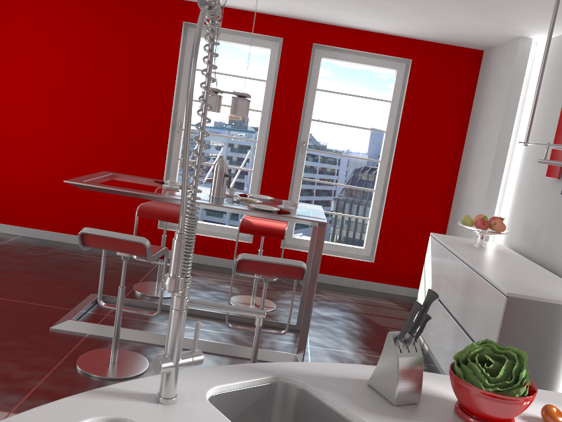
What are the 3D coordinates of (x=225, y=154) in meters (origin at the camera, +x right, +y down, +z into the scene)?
(-0.58, -0.59, 6.16)

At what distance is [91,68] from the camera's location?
595 centimetres

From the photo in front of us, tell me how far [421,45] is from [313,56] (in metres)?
1.08

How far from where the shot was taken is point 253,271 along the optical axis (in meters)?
3.25

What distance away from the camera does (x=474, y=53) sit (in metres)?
5.84

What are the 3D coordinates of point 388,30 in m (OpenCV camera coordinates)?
(1.02, -1.72, 5.61)

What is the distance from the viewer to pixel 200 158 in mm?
1307

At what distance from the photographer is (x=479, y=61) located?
585cm

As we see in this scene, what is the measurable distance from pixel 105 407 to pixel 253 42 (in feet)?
16.8

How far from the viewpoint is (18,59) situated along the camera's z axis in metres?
5.96

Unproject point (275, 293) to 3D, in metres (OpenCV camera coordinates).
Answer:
(-0.05, 0.78, 5.55)

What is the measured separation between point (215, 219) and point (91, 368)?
300 cm

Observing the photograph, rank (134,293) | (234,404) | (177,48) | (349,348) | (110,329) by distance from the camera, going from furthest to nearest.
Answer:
(177,48), (134,293), (349,348), (110,329), (234,404)

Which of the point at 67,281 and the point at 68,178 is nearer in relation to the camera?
the point at 67,281

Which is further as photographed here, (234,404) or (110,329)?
(110,329)

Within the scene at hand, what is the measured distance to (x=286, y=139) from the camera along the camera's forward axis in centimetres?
601

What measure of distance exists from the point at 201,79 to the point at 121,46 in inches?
33.0

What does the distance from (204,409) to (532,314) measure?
2.34 meters

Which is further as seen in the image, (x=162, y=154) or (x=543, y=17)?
(x=162, y=154)

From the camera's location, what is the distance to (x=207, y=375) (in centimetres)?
158

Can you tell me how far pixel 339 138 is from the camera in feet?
20.1

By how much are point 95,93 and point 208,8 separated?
523 centimetres

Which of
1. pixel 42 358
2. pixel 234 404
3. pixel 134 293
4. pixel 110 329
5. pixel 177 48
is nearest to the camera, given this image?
pixel 234 404
